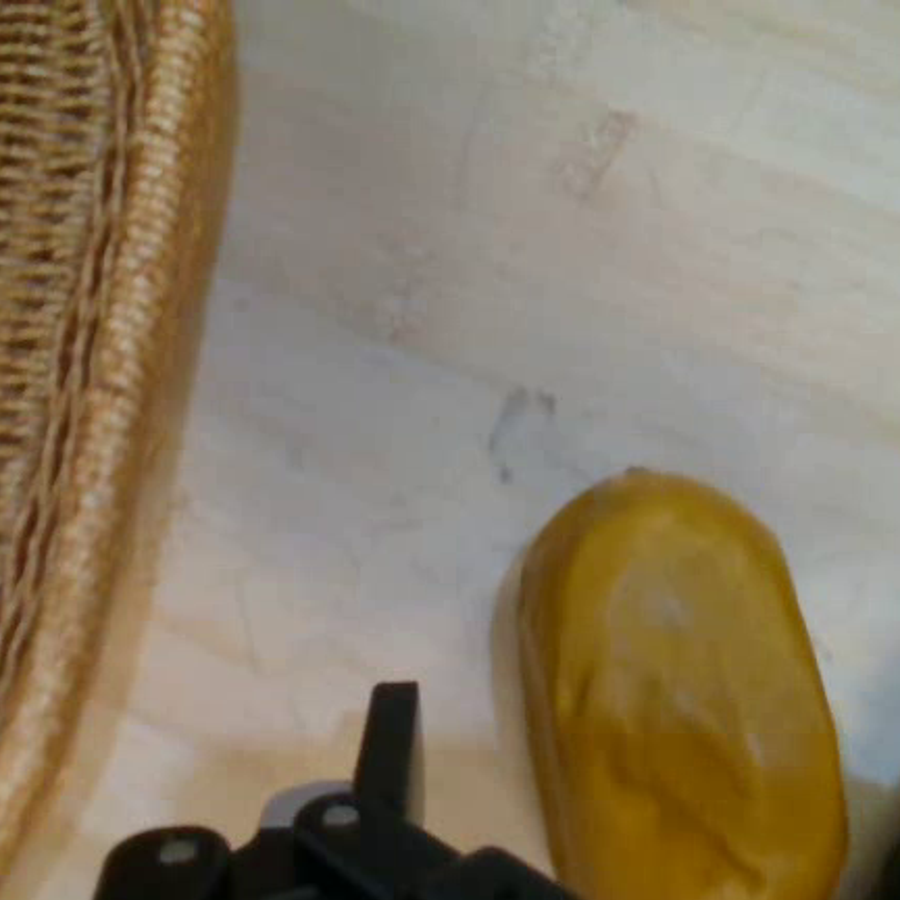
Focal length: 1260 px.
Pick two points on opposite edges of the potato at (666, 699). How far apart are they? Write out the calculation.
Real span ≈ 5.5 cm
Endpoints: (525, 719), (820, 679)
Span in the image = √((820 − 525)² + (719 − 679)²) = 298 px
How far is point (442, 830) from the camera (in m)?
0.26
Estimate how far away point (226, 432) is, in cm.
28.1
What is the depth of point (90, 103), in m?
0.29
